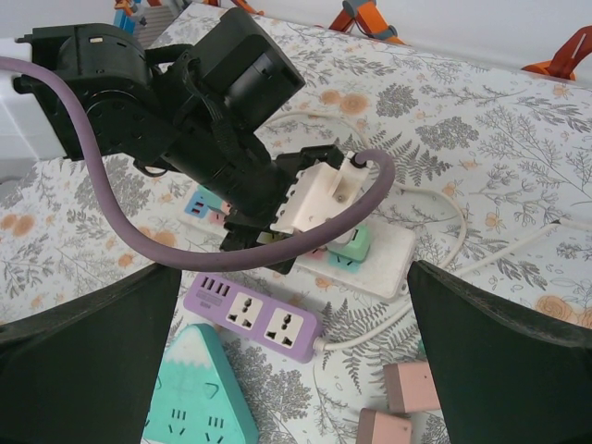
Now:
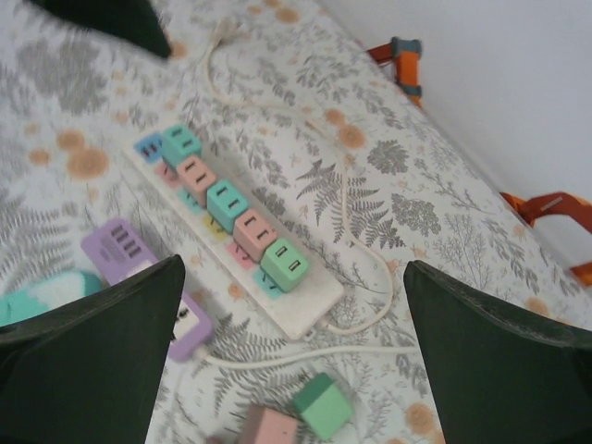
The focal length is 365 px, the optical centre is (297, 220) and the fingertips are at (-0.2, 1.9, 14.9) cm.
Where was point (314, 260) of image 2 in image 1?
[374, 222]
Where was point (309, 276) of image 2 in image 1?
[376, 237]
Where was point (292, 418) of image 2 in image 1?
[425, 362]
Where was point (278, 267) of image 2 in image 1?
[342, 244]
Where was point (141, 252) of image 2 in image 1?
[231, 288]
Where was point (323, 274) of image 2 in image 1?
[387, 229]
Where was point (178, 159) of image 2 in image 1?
[219, 202]
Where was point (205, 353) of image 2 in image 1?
[323, 344]
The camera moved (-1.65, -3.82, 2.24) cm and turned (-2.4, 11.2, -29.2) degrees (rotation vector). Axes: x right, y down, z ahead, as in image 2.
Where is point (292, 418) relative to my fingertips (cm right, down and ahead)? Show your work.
Same point in image 1: (425, 362)
Lens distortion: small
With the camera's turn undone = (425, 362) rotated by (2.4, -11.2, 29.2) degrees = (274, 366)
Parallax in y = 366 - 418 = -52 px
Pixels from centre = 366 - 220 = 146 px
Depth = (focal length × move down - pixels from centre × move ahead) / parallax = (365 × (-3.82) - 146 × 2.24) / (-52) = (-1394.3 - 327.04) / (-52) = -1721.34 / (-52) = 33.1 cm
Right of the camera ≈ -0.5 cm
Down from the camera ≈ 18.1 cm
From the fingertips = (right, down, depth) - fingertips = (-0.5, 18.1, 33.1) - (-0.2, 1.9, 14.9) = (-0.3, 16.2, 18.2) cm
Between the fingers? no
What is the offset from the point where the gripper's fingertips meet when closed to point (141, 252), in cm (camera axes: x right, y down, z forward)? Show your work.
Same point in image 1: (231, 288)
Lens distortion: small
With the camera's turn undone = (231, 288) rotated by (2.4, -11.2, 29.2) degrees = (134, 215)
Parallax in y = 215 - 252 = -37 px
Pixels from centre = 215 - 220 = -5 px
Depth = (focal length × move down - pixels from centre × move ahead) / parallax = (365 × (-3.82) - (-5) × 2.24) / (-37) = (-1394.3 - (-11.2)) / (-37) = -1383.1 / (-37) = 37.4 cm
Right of the camera = (x - centre x) × depth / focal length = (141 - 297) × 37.4 / 365 = -16.0 cm
Down from the camera = (y - centre y) × depth / focal length = (252 - 220) × 37.4 / 365 = 3.3 cm
From the fingertips = (right, down, depth) - fingertips = (-16.0, 3.3, 37.4) - (-0.2, 1.9, 14.9) = (-15.8, 1.4, 22.5) cm
Between the fingers? no
